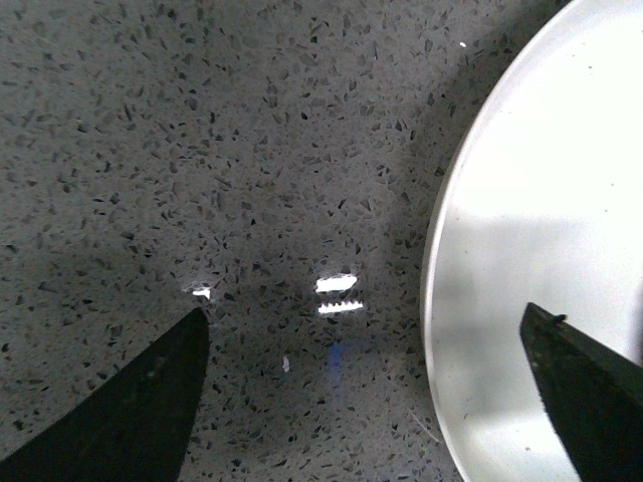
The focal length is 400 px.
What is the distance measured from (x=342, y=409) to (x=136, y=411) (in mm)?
59

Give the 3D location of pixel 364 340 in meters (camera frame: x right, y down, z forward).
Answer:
(0.012, 0.026, 0.110)

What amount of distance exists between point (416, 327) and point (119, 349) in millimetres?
78

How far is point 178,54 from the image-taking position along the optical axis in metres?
0.095

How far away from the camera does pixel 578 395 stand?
0.081 m

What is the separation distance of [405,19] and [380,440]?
0.381 feet

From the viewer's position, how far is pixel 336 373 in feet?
0.359

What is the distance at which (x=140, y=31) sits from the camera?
0.304 feet

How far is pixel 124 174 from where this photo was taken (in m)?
0.094

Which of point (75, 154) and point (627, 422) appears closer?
point (627, 422)

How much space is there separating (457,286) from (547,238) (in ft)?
0.104

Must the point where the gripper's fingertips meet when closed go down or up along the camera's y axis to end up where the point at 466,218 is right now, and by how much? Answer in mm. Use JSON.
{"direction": "up", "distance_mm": 26}

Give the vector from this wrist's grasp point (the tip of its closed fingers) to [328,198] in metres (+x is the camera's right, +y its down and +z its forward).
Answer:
(-0.008, -0.031, 0.003)

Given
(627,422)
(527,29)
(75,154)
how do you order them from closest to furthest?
1. (627,422)
2. (75,154)
3. (527,29)

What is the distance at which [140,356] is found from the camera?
0.081 m

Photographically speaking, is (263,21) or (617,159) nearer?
(263,21)

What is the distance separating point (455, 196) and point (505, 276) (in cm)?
2.8

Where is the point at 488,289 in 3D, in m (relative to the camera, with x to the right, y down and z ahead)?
(0.048, 0.012, 0.115)

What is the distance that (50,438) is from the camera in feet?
0.202

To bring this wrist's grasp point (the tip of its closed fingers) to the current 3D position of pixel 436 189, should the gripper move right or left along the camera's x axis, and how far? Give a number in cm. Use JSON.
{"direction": "right", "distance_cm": 2.2}

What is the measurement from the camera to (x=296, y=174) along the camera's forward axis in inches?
4.05

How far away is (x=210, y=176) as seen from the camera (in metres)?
0.098

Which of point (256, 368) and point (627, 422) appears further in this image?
point (256, 368)

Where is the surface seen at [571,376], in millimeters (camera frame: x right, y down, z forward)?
(52, 27, 82)

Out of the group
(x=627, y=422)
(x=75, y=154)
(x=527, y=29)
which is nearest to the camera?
(x=627, y=422)

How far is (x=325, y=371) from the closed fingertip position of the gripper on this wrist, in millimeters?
19

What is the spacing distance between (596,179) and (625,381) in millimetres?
71
